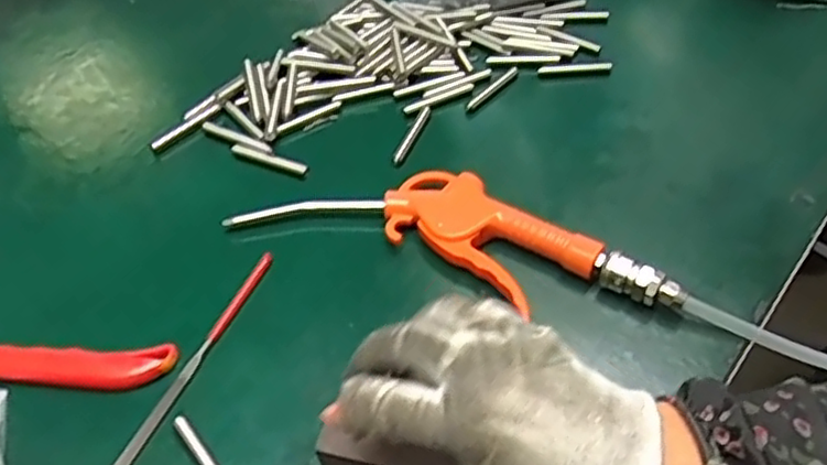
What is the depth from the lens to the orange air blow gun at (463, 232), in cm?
45.5
